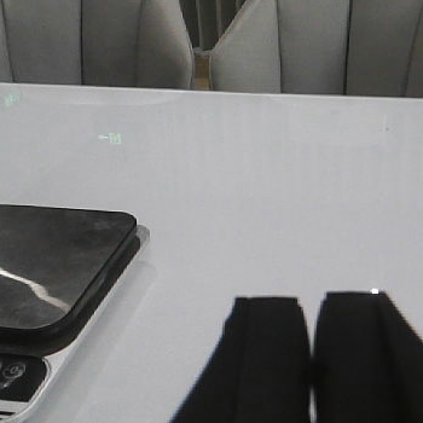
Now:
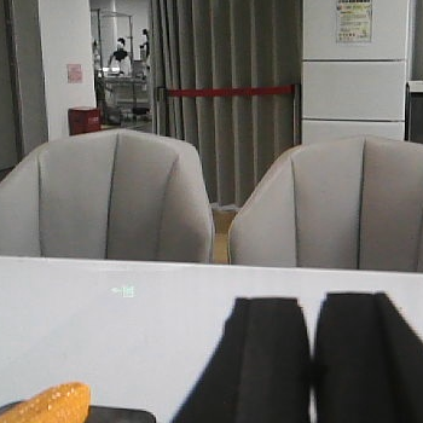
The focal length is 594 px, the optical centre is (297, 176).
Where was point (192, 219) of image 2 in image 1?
[170, 46]
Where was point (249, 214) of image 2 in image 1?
[230, 42]
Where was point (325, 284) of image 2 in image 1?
[310, 108]
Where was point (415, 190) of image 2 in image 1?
[406, 15]
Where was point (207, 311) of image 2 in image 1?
[188, 132]
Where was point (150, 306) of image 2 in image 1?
[128, 127]
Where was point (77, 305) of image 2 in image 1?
[52, 126]
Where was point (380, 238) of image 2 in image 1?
[367, 68]
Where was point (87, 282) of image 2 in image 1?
[61, 105]
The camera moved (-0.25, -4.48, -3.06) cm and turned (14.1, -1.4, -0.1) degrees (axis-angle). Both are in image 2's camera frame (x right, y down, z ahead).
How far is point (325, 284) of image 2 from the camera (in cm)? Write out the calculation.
Same point in image 1: (310, 108)
Lens distortion: small
With the camera's turn undone = (310, 108) rotated by (-14.1, 1.4, 0.1) degrees = (325, 255)
Shift in y = 255 - 284 = -29 px
Pixels from centre = 255 - 176 = 79 px
Depth = (focal length × move down - pixels from centre × move ahead) / shift = (594 × (-4.48) - 79 × (-3.06)) / (-29) = (-2661.12 - (-241.74)) / (-29) = -2419.38 / (-29) = 83.4 cm
